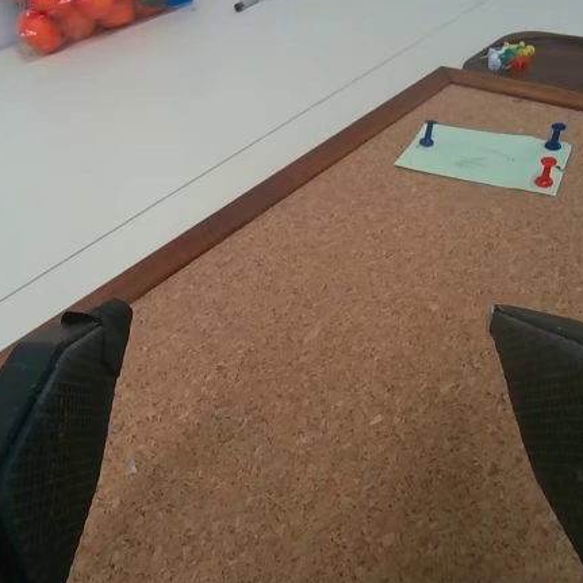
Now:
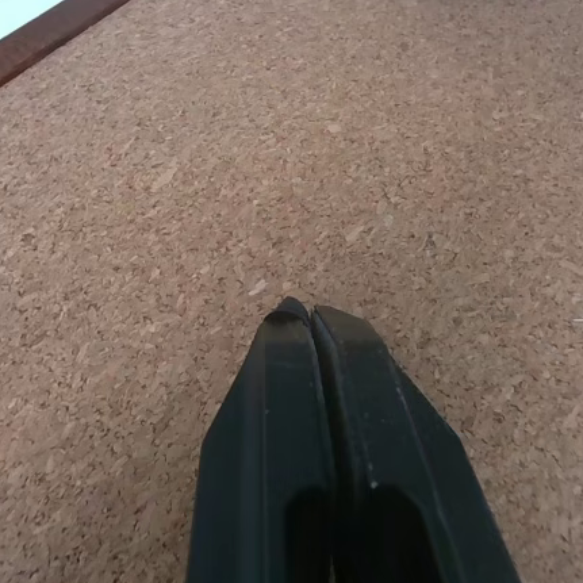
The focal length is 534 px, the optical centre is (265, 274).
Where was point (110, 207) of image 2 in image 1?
[275, 352]
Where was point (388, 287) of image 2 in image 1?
[469, 429]
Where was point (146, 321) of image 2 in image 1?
[300, 434]
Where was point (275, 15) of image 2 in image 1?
[393, 215]
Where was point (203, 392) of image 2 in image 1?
[338, 487]
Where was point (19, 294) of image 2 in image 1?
[215, 406]
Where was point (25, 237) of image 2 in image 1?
[218, 367]
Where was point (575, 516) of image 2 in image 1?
out of view
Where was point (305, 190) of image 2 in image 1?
[411, 352]
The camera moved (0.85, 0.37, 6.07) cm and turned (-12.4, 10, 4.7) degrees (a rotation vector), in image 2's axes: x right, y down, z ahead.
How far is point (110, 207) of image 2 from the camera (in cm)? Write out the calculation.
In image 1: (275, 352)
Lens distortion: small
With the camera's turn undone = (275, 352) rotated by (12.4, -10, -4.7) degrees = (183, 239)
Shift in x = 183 - 110 = 73 px
Pixels from centre = 183 - 265 = -82 px
Depth = (focal length · move right - pixels from centre · move ahead) / shift = (534 · 0.85 - (-82) · 6.07) / 73 = (453.9 - (-497.74)) / 73 = 951.64 / 73 = 13.0 cm
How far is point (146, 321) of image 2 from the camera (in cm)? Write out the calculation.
In image 1: (300, 434)
Lens distortion: small
With the camera's turn undone = (300, 434) rotated by (12.4, -10, -4.7) degrees = (215, 315)
Shift in x = 215 - 146 = 69 px
Pixels from centre = 215 - 265 = -50 px
Depth = (focal length · move right - pixels from centre · move ahead) / shift = (534 · 0.85 - (-50) · 6.07) / 69 = (453.9 - (-303.5)) / 69 = 757.4 / 69 = 11.0 cm
